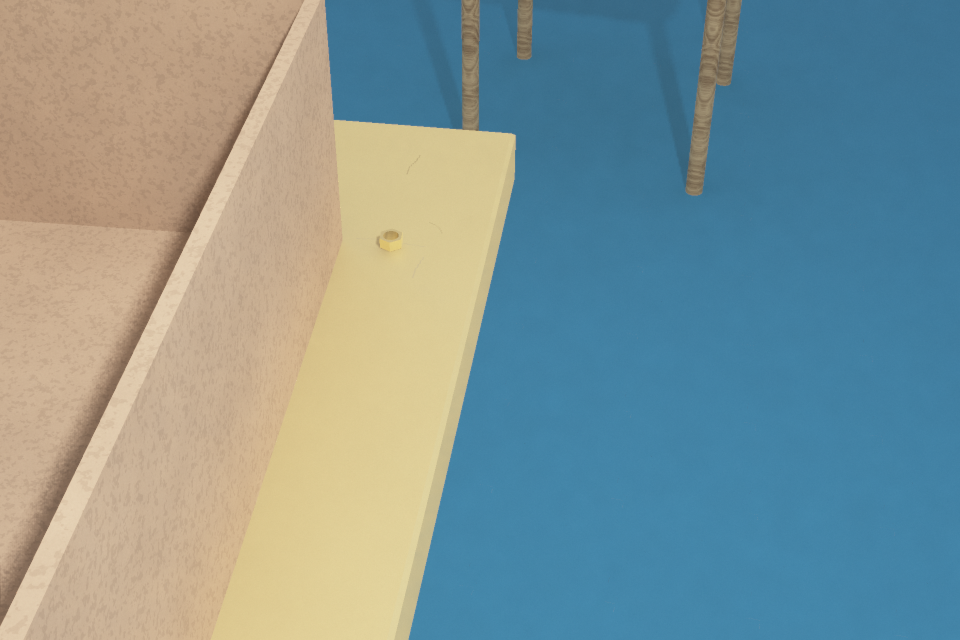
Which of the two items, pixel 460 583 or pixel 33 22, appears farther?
pixel 460 583

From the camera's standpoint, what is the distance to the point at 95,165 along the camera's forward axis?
59.0 centimetres

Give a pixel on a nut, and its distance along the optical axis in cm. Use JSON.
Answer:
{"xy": [391, 240], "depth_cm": 60.0}

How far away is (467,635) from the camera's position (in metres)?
1.51

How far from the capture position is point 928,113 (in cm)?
241.1

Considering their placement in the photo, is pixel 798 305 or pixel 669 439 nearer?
pixel 669 439

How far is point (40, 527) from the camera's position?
0.47m

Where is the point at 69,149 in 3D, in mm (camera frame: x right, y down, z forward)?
(-179, -74, 587)

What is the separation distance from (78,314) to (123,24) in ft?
0.40

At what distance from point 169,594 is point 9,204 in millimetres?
286

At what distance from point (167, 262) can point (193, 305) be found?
0.21 meters

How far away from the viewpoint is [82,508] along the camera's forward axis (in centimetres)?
31.6

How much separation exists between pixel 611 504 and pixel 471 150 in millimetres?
1055

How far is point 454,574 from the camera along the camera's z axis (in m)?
1.57

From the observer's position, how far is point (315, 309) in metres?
0.56

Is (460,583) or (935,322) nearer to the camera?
(460,583)

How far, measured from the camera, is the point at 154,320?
37.1 centimetres

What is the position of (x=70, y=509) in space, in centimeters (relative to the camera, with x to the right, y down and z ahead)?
(-9.6, 4.4, 31.6)
